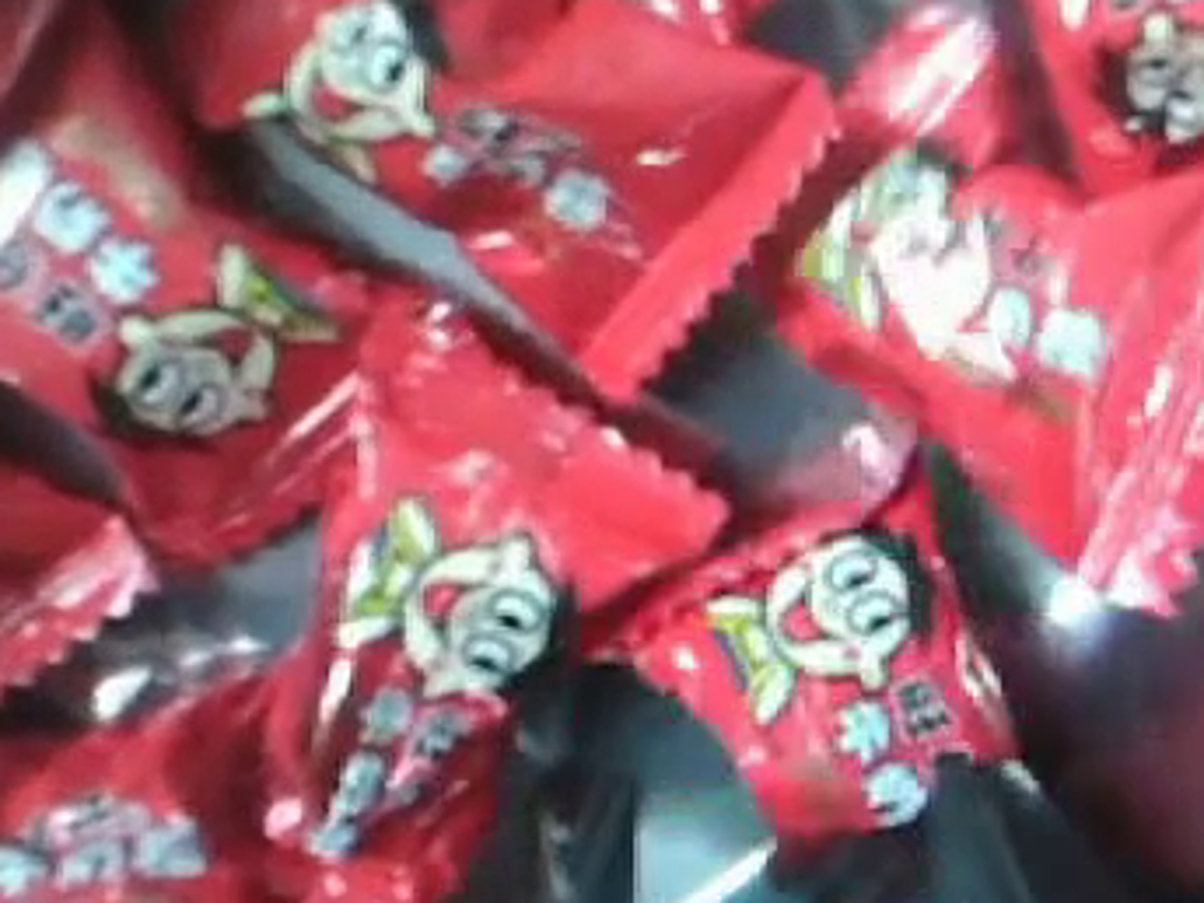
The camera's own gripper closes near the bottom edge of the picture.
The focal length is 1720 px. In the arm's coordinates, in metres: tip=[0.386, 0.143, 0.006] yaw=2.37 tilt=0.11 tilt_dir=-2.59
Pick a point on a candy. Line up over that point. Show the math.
Candy: pixel (61, 264)
Spot straight below the gripper: (791, 852)
Error right in the image: about -0.049 m
Error up in the image: about 0.042 m
Image right, in the arm's axes = (cos(yaw), sin(yaw)) = (cos(2.37), sin(2.37)) = (-0.717, 0.697)
Image up, in the arm's axes = (-sin(yaw), cos(yaw)) = (-0.697, -0.717)
Move = error right * image right + error up * image up = -0.049 * (-0.717, 0.697) + 0.042 * (-0.697, -0.717) = (0.006, -0.064) m
New position = tip + move = (0.386, 0.143) + (0.006, -0.064) = (0.392, 0.079) m
Distance to move = sqrt(0.006^2 + (-0.064)^2) = 0.064 m
Lined up already (within 0.02 m)? 0.064 >= 0.02, so no
